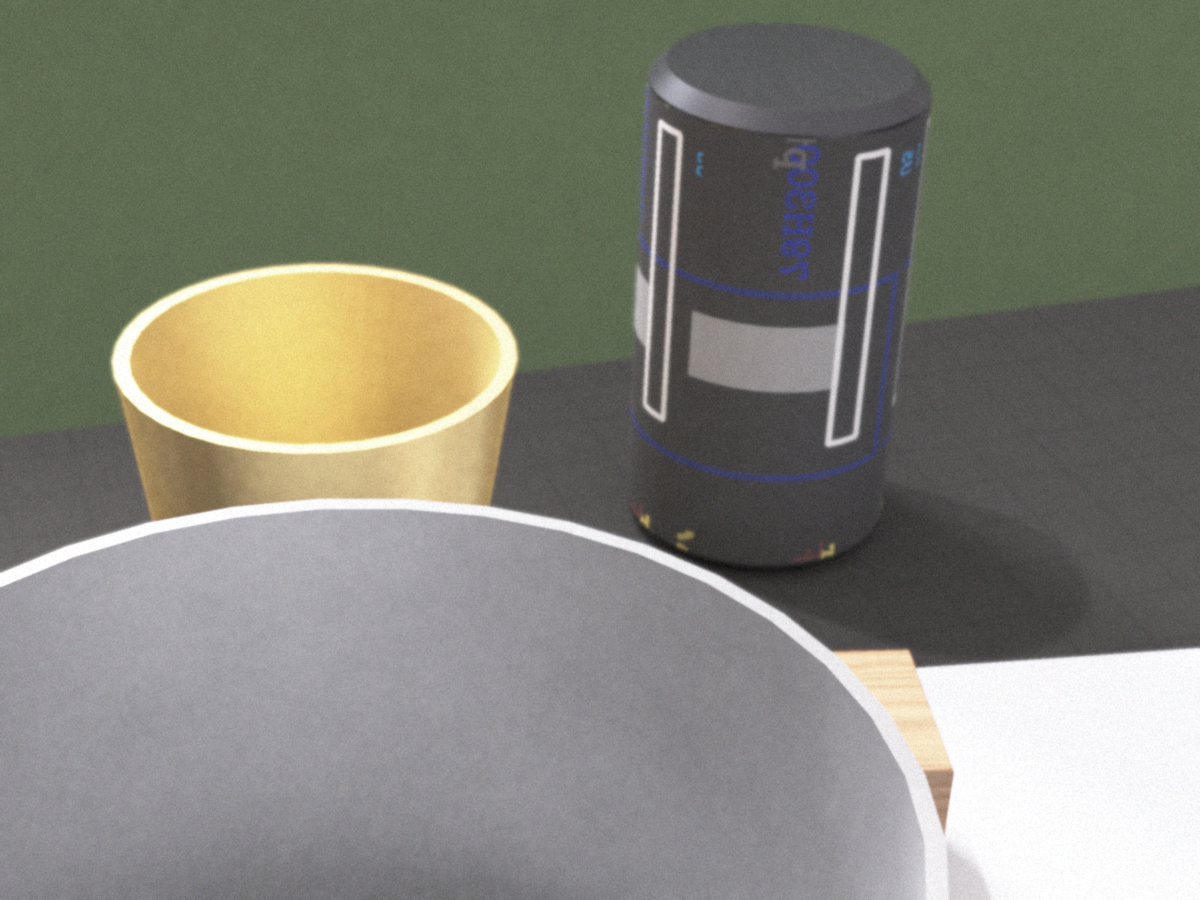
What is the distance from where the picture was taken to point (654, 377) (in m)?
0.52

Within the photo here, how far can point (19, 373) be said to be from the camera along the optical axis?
2.732ft

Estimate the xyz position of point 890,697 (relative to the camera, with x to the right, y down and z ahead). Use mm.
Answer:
(58, 49, 423)

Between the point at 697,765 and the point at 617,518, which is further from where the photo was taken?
the point at 617,518

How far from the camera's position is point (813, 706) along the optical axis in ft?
1.12

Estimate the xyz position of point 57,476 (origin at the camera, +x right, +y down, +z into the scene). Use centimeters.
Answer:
(-14.2, 0.7, 55.8)

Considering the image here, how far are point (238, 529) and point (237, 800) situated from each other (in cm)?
5.8

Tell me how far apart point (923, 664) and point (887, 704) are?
82mm

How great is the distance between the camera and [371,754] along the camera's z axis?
0.40 metres

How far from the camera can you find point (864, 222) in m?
0.48

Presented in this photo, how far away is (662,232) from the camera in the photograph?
0.50m

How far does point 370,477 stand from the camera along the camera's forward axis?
41.0 cm

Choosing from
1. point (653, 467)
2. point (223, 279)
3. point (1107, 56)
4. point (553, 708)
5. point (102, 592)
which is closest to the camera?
point (102, 592)

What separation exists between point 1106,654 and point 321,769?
0.20m

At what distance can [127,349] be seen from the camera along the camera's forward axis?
0.43m

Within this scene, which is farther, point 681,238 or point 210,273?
point 210,273

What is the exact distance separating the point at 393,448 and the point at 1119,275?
2.128 ft
